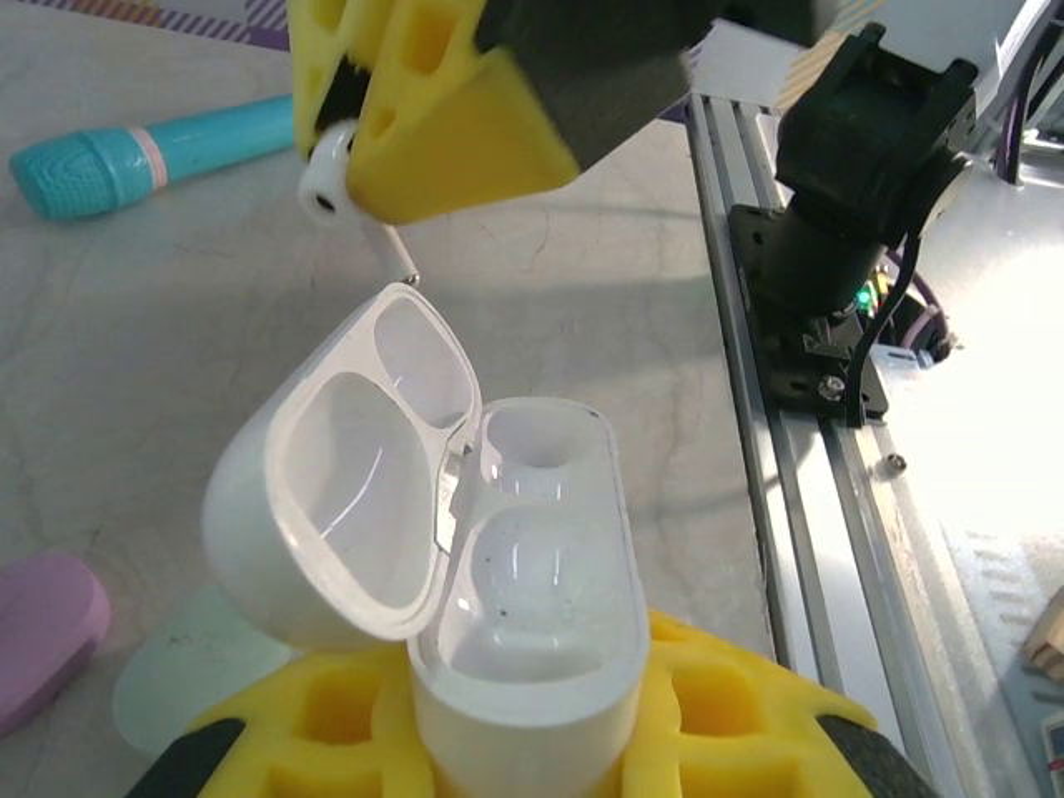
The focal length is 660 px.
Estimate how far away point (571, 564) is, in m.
0.068
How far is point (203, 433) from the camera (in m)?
0.297
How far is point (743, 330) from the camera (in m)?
0.405
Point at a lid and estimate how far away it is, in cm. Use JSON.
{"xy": [326, 507], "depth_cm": 5.5}
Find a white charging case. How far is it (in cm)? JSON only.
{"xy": [383, 507], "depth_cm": 6.1}
